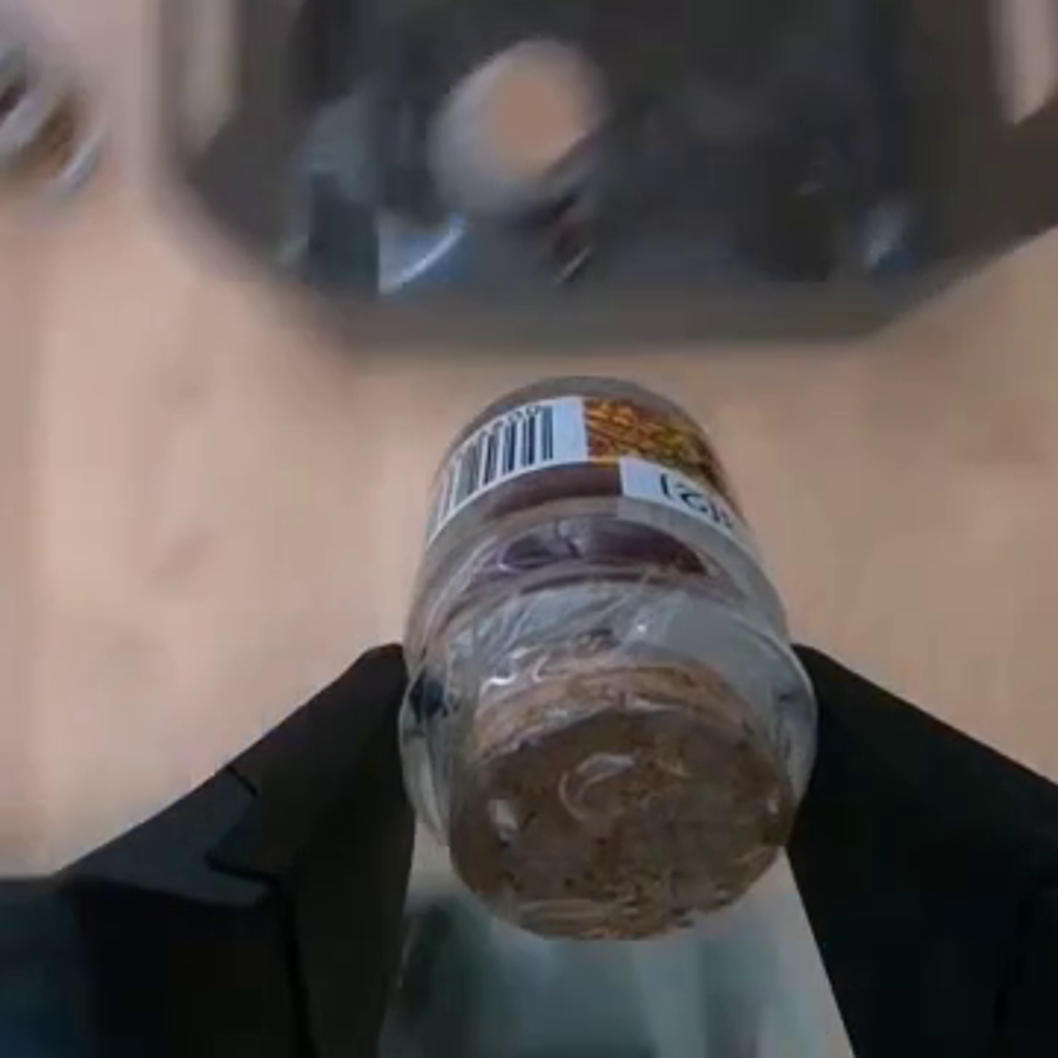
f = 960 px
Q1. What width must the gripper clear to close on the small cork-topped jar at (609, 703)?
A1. Best guess: 35 millimeters.

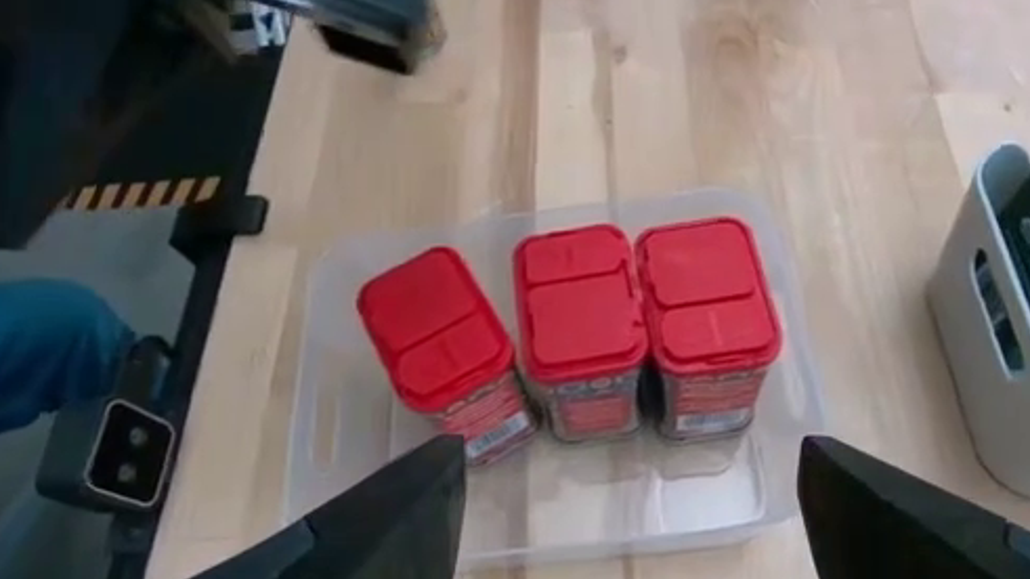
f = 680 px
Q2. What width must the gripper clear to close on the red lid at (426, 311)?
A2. Best guess: 47 millimeters.

